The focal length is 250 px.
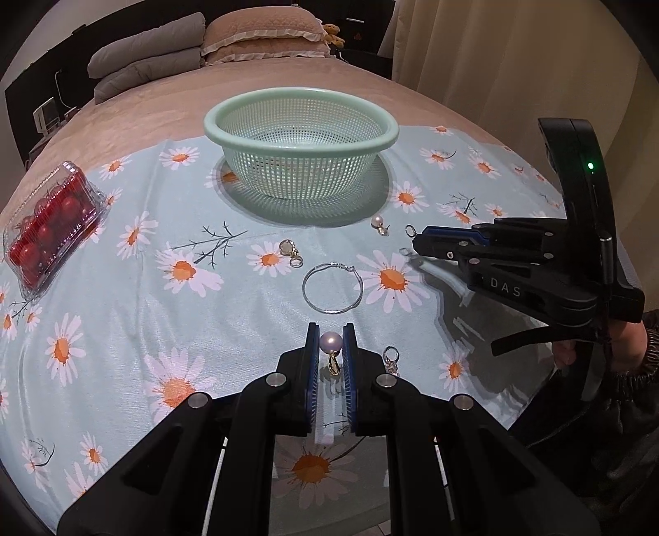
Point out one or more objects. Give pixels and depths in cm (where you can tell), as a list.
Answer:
- white pearl stud [379, 224]: 25.0 cm
- thin wire hoop [333, 289]
- pearl drop earring [331, 350]
- gold-rimmed round earring [290, 251]: 21.5 cm
- daisy cloth [123, 330]: 14.4 cm

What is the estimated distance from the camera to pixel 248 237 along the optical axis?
0.218 m

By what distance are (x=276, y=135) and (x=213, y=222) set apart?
0.617 ft

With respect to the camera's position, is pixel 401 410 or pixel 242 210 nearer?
pixel 401 410

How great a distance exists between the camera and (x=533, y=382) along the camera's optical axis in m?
0.169

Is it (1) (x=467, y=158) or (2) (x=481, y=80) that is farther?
(2) (x=481, y=80)

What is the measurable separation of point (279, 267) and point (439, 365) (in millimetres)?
150

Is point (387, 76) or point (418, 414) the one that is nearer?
point (418, 414)

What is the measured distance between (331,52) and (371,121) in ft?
4.374

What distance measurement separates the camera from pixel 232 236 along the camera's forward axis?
0.217 meters

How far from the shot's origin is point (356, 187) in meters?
0.284

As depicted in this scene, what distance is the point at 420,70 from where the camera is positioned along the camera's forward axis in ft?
3.800

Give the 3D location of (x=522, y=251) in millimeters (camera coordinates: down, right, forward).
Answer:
(-11, 120, 124)

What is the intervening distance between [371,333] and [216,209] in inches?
7.33

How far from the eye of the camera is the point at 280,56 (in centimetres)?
97.8

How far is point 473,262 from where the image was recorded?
0.135 meters

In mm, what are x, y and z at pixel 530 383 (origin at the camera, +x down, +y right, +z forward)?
(111, 194, 168)

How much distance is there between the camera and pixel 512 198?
0.322 meters
